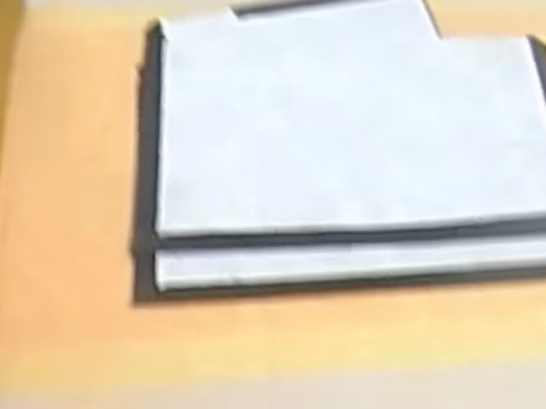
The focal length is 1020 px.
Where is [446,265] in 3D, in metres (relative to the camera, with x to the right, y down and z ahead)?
(0.062, 0.022, 0.367)

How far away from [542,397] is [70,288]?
166 mm

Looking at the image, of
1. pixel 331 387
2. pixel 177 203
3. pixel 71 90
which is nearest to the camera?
pixel 331 387

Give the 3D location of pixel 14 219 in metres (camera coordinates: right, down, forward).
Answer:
(-0.098, 0.006, 0.386)

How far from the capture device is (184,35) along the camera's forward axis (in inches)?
17.52

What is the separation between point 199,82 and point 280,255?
3.73 inches

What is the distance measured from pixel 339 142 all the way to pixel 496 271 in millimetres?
82

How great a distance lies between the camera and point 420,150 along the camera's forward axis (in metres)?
0.397

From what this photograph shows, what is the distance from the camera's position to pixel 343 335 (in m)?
0.349

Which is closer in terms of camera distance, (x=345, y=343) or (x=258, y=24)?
(x=345, y=343)

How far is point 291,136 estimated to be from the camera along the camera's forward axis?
40.8 centimetres

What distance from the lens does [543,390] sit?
13.14 inches

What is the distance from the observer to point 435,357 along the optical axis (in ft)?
1.120

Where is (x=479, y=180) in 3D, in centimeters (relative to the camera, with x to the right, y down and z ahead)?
(7.8, -0.9, 38.7)

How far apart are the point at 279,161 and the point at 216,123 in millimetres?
33

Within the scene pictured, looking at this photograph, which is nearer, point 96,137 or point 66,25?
point 96,137

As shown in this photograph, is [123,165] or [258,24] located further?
[258,24]

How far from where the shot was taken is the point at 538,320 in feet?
1.146

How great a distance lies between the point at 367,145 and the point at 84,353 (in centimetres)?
13.7

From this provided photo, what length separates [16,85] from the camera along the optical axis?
43.7 centimetres

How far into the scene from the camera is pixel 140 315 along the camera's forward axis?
1.163 feet

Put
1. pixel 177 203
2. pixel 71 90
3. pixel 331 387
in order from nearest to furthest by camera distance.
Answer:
pixel 331 387
pixel 177 203
pixel 71 90

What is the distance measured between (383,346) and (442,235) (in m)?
0.053
